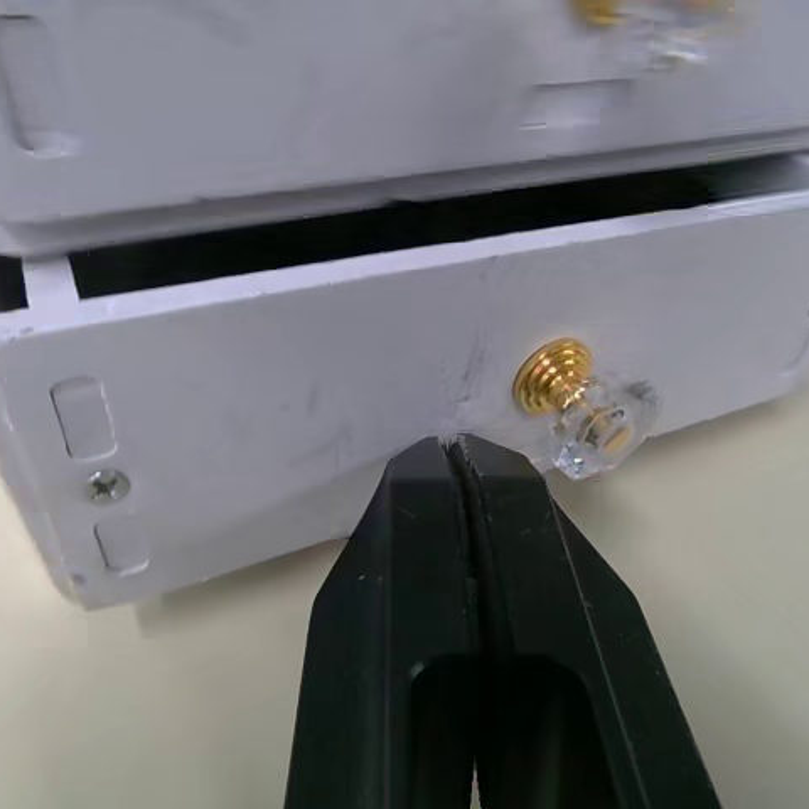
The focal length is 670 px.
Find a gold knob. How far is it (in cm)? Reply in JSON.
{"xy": [570, 388], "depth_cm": 9.7}
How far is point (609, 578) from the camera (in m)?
0.065
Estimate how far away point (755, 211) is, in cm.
10.0
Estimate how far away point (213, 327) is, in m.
0.074
